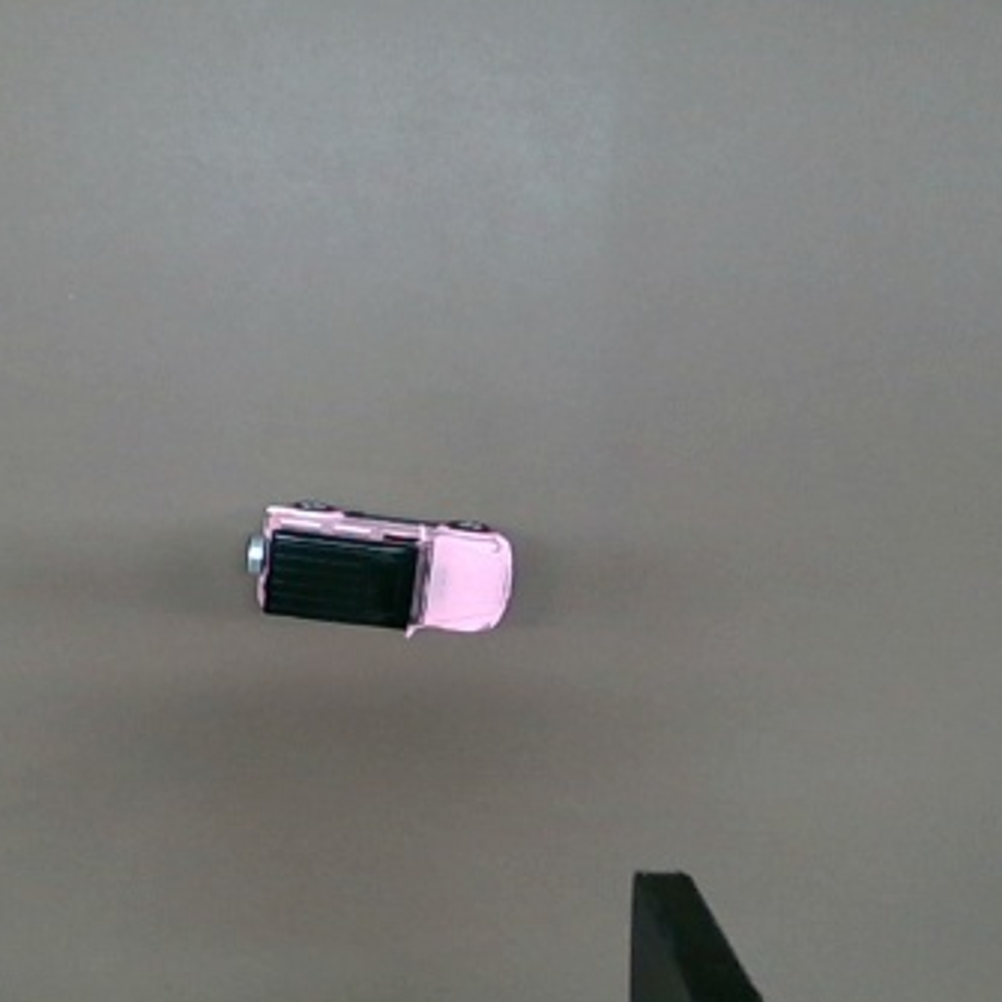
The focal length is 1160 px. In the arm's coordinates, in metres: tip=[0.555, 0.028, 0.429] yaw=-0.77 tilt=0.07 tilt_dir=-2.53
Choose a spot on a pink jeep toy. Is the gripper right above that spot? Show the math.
Pink jeep toy: at (381, 581)
Spot straight below the gripper: (356, 449)
Error right in the picture ≈ 0.013 m
Error up in the picture ≈ -0.056 m
Picture right, in the arm's axes = (cos(yaw), sin(yaw)) = (cos(-0.77), sin(-0.77)) = (0.718, -0.696)
Picture up, in the arm's axes = (-sin(yaw), cos(yaw)) = (0.696, 0.718)
Move = error right * picture right + error up * picture up = 0.013 * (0.718, -0.696) + (-0.056) * (0.696, 0.718) = (-0.030, -0.049) m
Target = tip + move = (0.555, 0.028) + (-0.030, -0.049) = (0.525, -0.021) m
Distance to move = sqrt((-0.030)^2 + (-0.049)^2) = 0.057 m
Lined up (within 0.02 m)? 0.057 >= 0.02, so no
